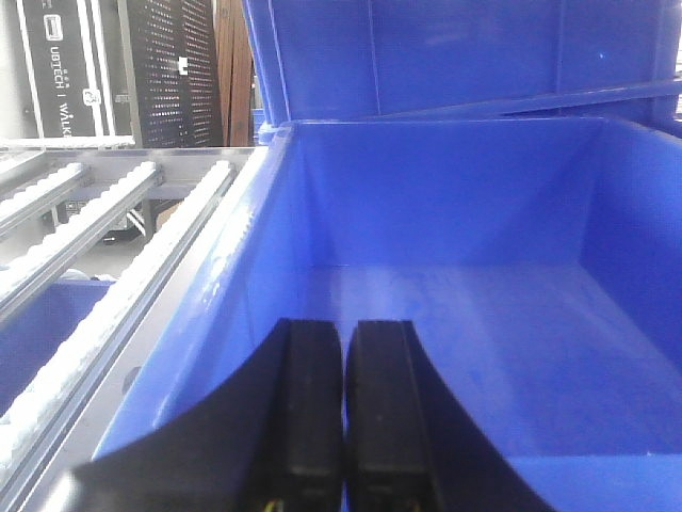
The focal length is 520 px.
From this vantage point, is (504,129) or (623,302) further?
(504,129)

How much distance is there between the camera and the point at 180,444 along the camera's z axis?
0.070 m

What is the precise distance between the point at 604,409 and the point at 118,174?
0.945 metres

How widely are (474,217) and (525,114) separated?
0.400 ft

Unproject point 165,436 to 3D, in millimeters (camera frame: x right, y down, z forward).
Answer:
(-22, 28, 72)

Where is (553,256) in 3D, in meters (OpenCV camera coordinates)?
(0.255, 0.027, 0.599)

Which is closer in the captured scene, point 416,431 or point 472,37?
point 416,431

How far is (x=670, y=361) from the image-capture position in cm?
43.7

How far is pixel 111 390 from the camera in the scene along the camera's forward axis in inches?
15.71

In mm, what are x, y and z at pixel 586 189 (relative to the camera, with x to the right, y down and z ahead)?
(278, -46, 569)

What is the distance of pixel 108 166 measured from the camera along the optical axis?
3.461 feet

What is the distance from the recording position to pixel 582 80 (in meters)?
0.566

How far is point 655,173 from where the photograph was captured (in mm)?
458

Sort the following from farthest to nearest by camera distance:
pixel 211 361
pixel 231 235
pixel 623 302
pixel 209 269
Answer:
pixel 623 302
pixel 231 235
pixel 209 269
pixel 211 361

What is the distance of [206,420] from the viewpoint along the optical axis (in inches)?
3.01

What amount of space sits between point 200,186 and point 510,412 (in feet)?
2.252

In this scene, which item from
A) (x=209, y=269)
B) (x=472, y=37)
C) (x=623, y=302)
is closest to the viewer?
(x=209, y=269)

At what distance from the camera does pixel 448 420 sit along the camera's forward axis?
82mm

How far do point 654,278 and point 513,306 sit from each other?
0.123 m

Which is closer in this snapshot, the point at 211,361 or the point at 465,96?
the point at 211,361

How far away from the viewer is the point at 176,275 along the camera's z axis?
56.9 centimetres

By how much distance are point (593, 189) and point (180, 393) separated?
0.523 meters

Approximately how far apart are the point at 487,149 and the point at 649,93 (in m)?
0.179
